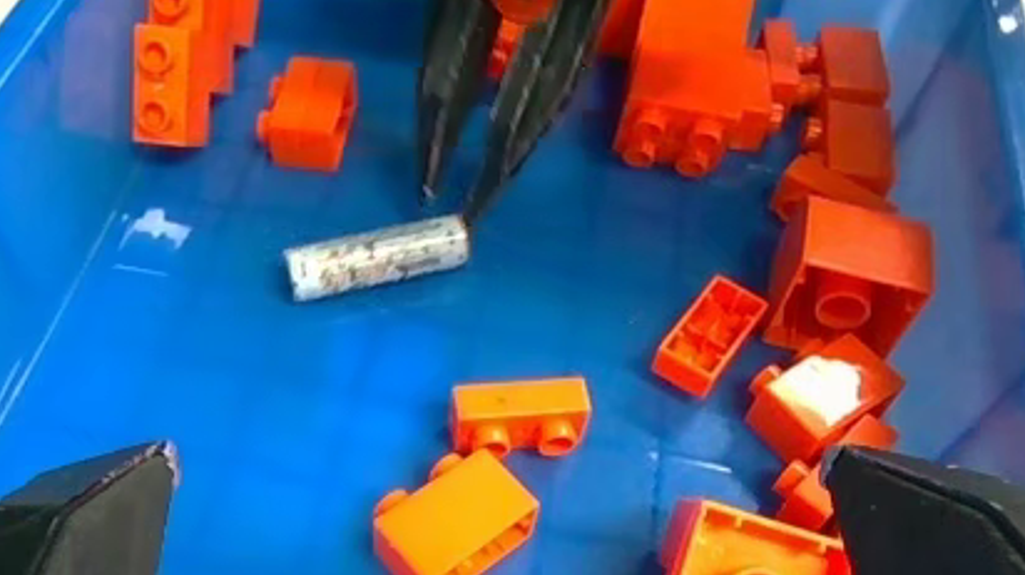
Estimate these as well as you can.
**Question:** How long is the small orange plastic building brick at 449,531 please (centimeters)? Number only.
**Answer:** 3.1

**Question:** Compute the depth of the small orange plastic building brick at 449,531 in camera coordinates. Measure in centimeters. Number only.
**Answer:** 19.7

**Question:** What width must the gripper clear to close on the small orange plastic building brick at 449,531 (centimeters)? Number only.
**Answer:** 2.2

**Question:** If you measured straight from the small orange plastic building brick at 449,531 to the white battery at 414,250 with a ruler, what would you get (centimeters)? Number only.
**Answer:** 7.8

